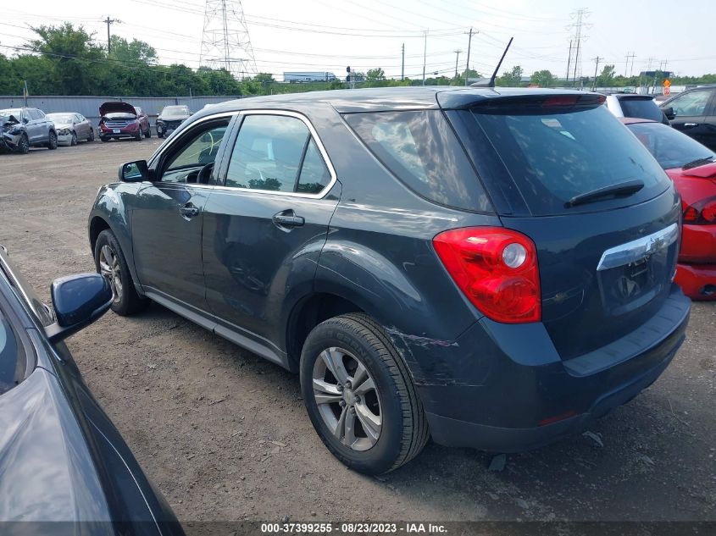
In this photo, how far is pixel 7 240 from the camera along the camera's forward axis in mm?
7906

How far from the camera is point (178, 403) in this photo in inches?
141

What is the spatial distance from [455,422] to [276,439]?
1179 mm

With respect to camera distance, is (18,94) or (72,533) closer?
(72,533)

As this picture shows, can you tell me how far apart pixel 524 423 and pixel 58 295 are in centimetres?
190

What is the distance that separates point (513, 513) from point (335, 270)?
4.36 ft

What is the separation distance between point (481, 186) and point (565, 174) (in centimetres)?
46

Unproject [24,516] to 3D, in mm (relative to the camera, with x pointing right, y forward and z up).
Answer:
(-765, 1351, -570)

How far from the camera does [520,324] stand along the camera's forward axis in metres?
2.25

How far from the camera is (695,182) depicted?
15.6 feet

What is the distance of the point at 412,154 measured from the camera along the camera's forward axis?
2.59 metres

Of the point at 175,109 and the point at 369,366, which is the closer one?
the point at 369,366

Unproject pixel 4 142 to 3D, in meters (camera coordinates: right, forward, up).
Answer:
(-12.55, 20.89, 4.45)

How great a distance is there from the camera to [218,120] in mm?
3760

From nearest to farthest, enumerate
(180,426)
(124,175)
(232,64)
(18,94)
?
(180,426), (124,175), (18,94), (232,64)

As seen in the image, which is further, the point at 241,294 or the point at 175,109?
the point at 175,109

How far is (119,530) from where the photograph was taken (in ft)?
4.64

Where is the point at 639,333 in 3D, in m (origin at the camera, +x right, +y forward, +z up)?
(1.27, 2.65, -0.29)

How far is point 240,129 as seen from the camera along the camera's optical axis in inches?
139

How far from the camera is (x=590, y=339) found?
2.42 m

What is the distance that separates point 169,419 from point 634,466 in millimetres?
2499

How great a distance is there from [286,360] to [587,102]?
2.06 m

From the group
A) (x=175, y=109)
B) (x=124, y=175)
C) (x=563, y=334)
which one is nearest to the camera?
(x=563, y=334)
